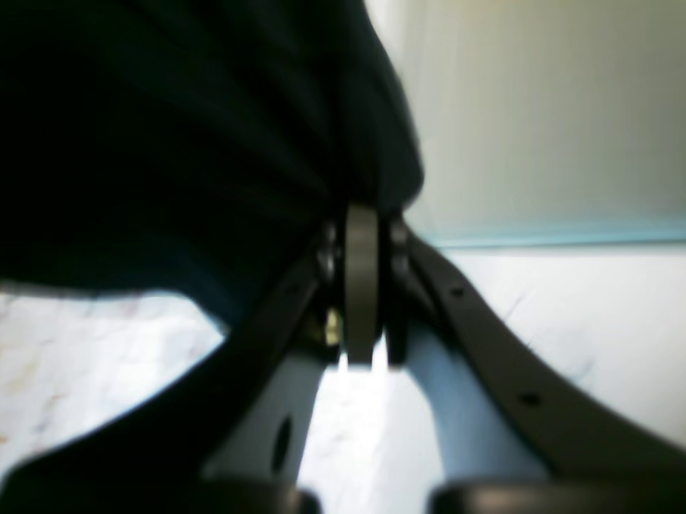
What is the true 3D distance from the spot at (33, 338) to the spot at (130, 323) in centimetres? 6.2
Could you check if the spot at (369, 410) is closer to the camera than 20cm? nope
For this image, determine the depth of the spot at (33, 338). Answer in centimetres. 30.8
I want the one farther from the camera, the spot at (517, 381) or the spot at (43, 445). spot at (43, 445)
